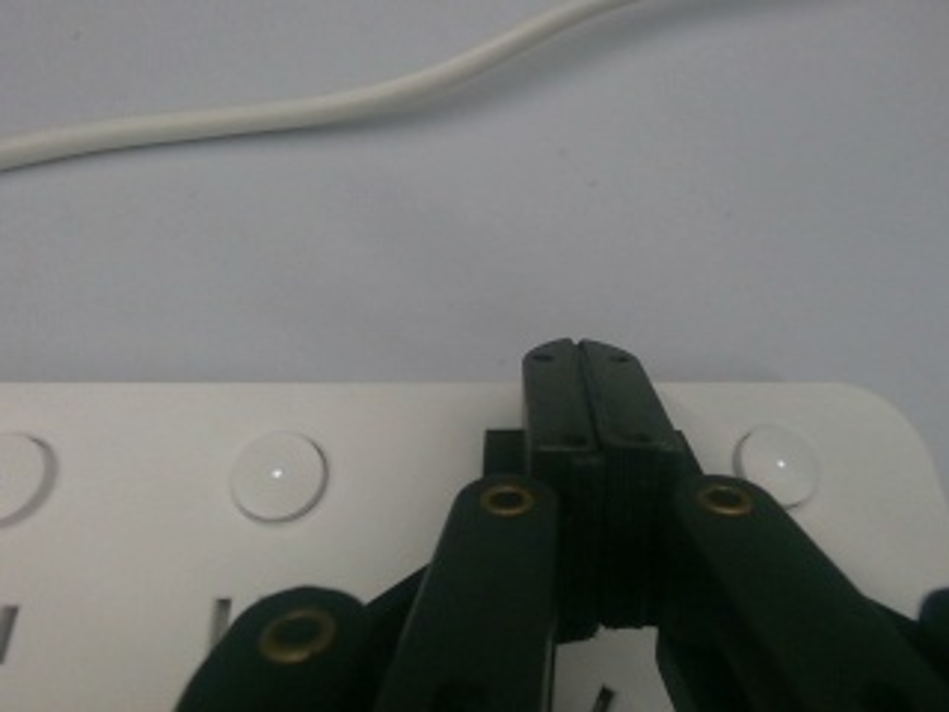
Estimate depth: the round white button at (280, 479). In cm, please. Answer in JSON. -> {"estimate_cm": 10.3}
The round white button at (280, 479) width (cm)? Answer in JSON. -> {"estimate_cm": 1.4}
